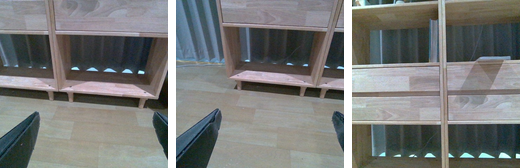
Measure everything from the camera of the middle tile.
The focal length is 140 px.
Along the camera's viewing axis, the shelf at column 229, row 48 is 90.1 cm out.
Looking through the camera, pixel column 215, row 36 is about 121.6 cm away.
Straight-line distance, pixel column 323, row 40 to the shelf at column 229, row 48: 55.4 cm.
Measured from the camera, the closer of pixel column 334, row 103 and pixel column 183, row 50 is pixel column 334, row 103.
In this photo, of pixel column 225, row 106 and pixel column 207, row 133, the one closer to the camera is pixel column 207, row 133.
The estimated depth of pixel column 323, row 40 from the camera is 73.8 cm.
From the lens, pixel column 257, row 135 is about 70.0 cm away.
